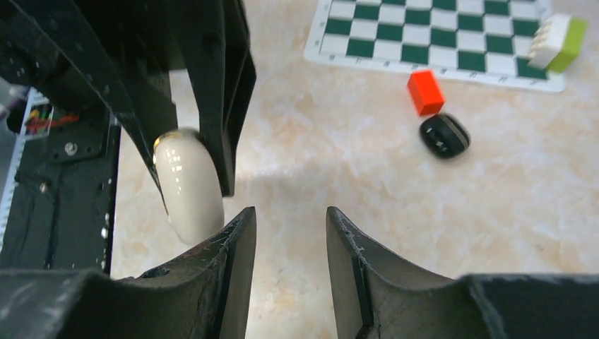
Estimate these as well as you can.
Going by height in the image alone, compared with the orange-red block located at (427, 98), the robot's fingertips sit lower.
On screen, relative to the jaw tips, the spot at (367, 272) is lower.
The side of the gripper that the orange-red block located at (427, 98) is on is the right.
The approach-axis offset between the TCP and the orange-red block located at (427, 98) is 8.4 inches.
